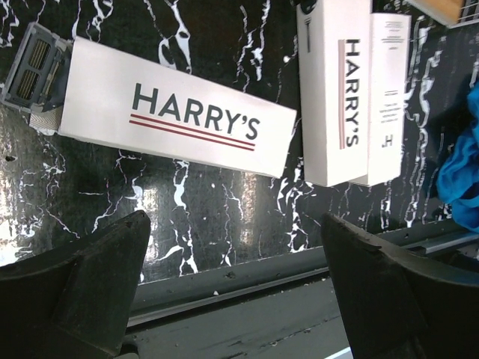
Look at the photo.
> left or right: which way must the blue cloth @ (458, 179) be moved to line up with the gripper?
left
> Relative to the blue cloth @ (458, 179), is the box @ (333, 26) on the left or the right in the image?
left
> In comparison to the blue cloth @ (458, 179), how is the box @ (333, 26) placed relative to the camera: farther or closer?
closer
